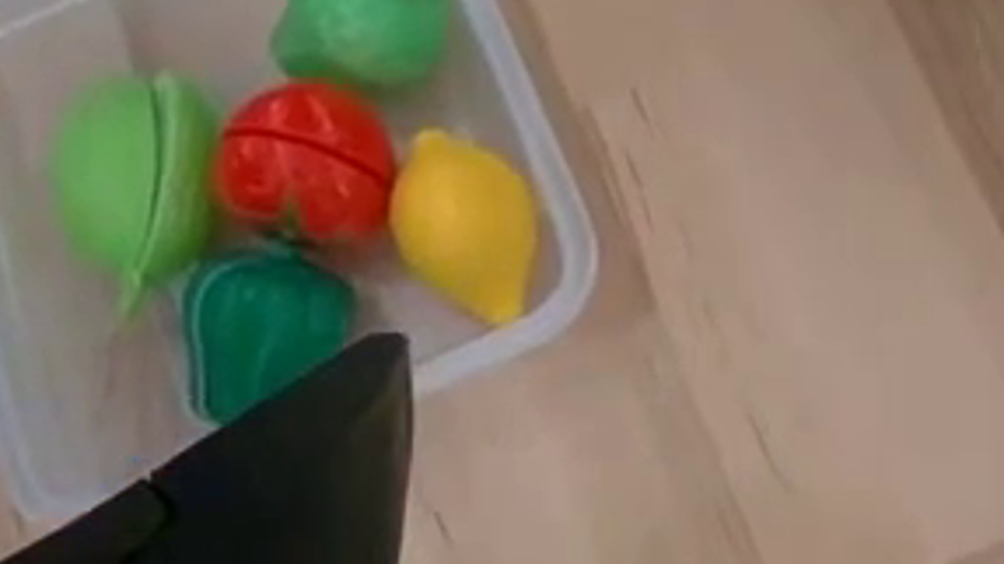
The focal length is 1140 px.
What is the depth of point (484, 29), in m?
0.332
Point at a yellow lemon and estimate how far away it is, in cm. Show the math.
Pixel: (467, 222)
Endpoints: (392, 202), (541, 252)
Span in pixels = √((541 − 392)² + (252 − 202)²) = 157 px
Real span ≈ 4.8 cm
Depth = focal length × real span / span in pixels = 1140 × 4.8 / 157 = 34.9 cm
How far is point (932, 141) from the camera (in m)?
0.376
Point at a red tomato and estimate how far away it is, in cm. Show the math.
Pixel: (313, 159)
Endpoints: (222, 147), (395, 175)
Span in pixels = √((395 − 222)² + (175 − 147)²) = 175 px
Real span ≈ 5.0 cm
Depth = focal length × real span / span in pixels = 1140 × 5.0 / 175 = 32.6 cm
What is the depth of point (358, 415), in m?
0.087
